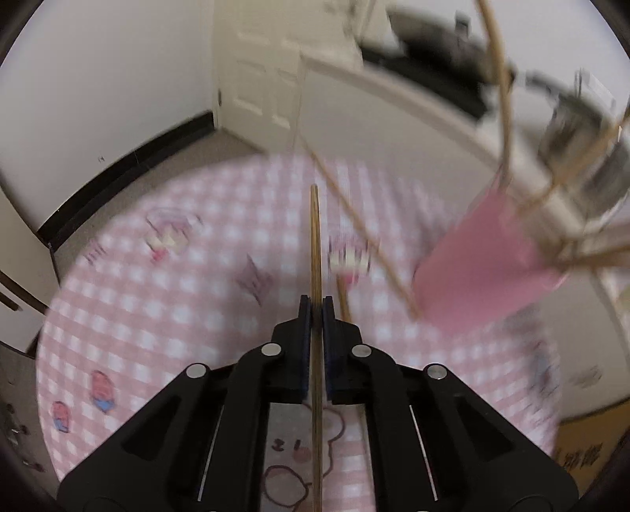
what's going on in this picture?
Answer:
a black gripper is holding a thin wooden stick over a table with a pink and white checked cloth, with a pink cup of sticks nearby and some pans in the background.
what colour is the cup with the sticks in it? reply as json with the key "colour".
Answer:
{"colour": "pink"}
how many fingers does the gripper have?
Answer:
it has two fingers.
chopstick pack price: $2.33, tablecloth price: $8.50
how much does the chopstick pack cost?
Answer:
it's $2.33
What's the as-the-crow-flies distance from the point at (243, 91) to the pink checked table at pixel (189, 267) (meters)? Answer in JSON.
Answer:
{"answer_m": 1.315}
